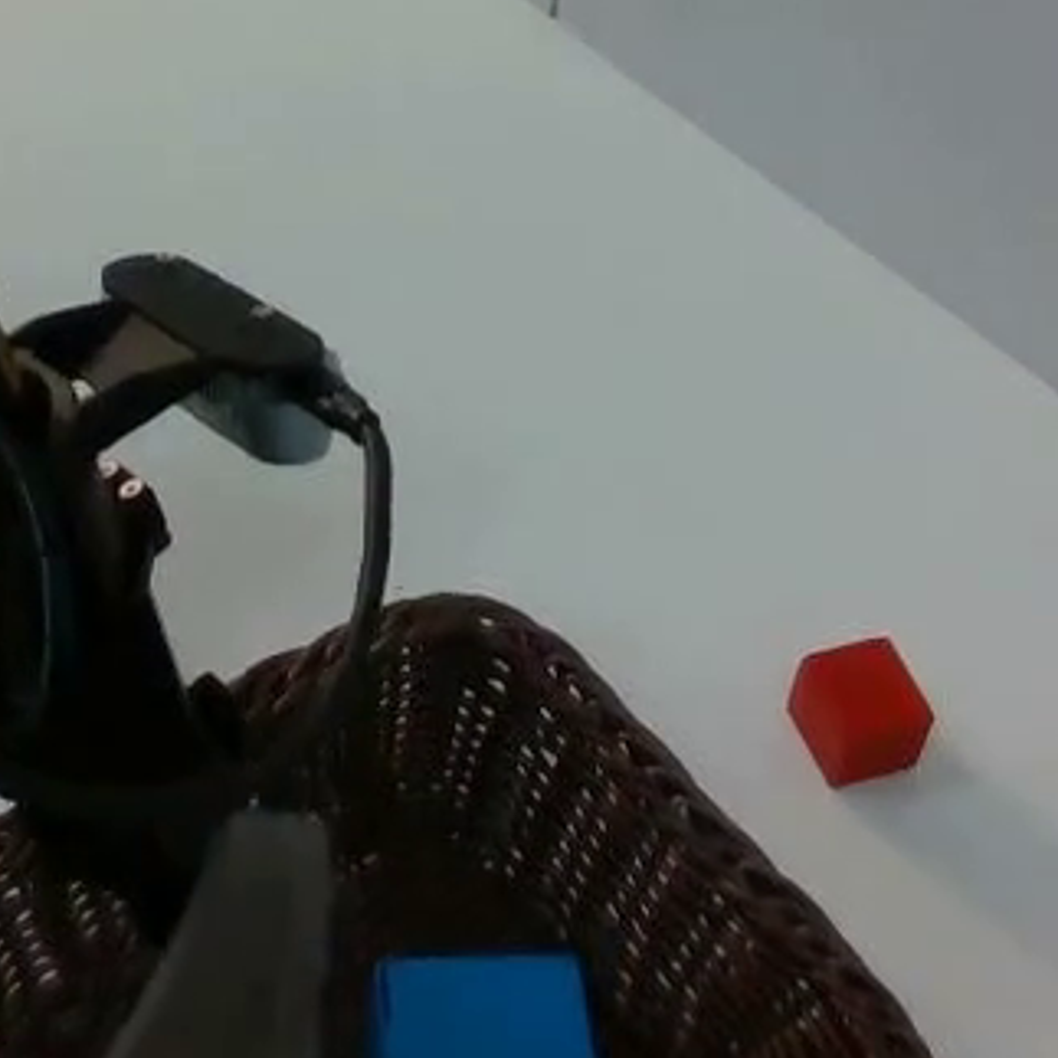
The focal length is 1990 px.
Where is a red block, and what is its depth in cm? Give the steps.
Position in the image: (859, 712)
Edges: (830, 651), (891, 774)
Apparent span = sqrt((891 - 830)**2 + (774 - 651)**2) = 137 px
Physical span ~ 4.1 cm
Depth = focal length * physical span / apparent span = 1990 * 4.1 / 137 = 59.6 cm
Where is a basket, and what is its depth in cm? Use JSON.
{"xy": [705, 961], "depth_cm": 51.1}
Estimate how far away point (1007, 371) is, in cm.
70.5
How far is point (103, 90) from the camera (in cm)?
79.3
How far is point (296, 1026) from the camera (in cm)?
8.8
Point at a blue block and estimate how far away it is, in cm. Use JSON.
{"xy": [483, 1053], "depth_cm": 46.5}
